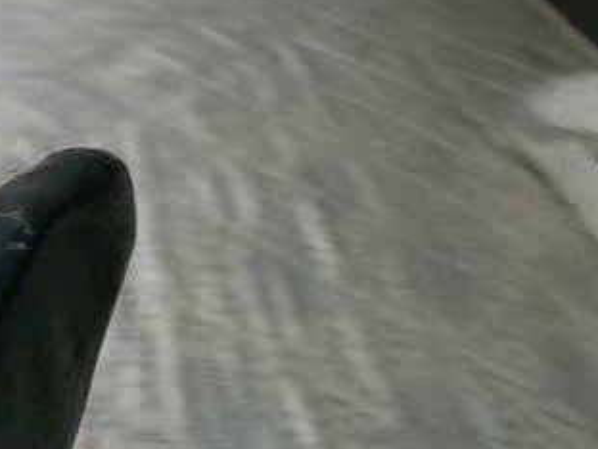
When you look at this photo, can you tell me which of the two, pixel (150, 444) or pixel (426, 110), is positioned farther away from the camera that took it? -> pixel (426, 110)
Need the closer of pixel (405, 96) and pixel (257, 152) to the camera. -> pixel (257, 152)
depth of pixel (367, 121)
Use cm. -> 83.9
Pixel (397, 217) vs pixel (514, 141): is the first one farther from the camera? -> no
